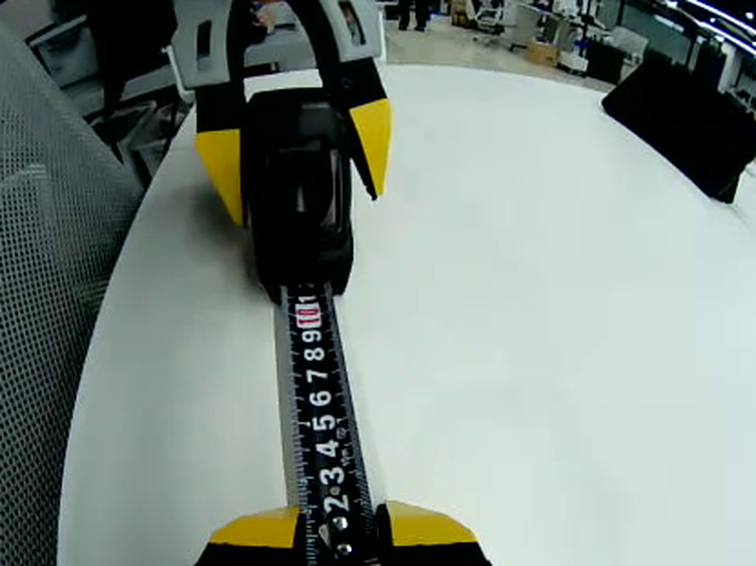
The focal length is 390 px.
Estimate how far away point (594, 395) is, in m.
0.148
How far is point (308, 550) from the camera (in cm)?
10.5
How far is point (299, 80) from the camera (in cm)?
41.8
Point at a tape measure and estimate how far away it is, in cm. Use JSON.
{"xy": [314, 381], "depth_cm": 14.6}
